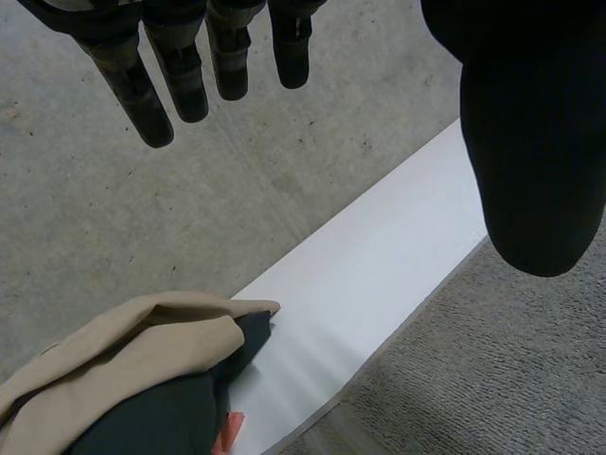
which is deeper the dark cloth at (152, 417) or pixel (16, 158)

pixel (16, 158)

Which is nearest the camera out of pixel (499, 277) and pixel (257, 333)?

pixel (499, 277)

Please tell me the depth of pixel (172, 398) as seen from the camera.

approx. 27.4 centimetres

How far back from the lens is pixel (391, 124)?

approx. 74.8 centimetres

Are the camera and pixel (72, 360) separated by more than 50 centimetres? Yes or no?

no

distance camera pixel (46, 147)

approx. 52.7 centimetres

